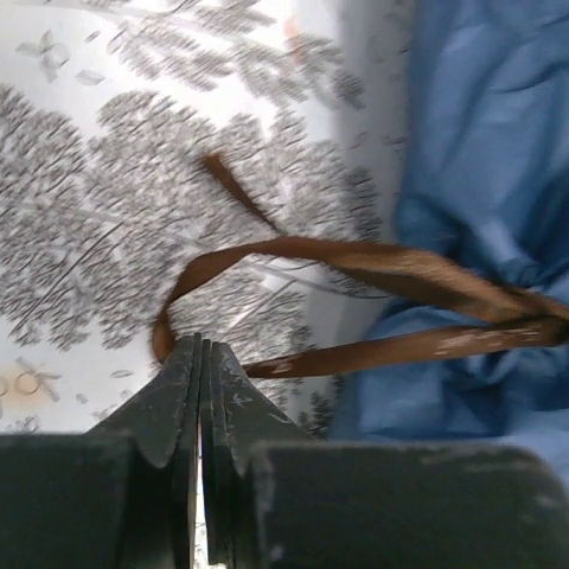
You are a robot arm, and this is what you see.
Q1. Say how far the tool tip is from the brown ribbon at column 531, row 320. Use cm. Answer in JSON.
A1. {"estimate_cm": 9.3}

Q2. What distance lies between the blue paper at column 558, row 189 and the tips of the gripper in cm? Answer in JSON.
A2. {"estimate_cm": 11.2}

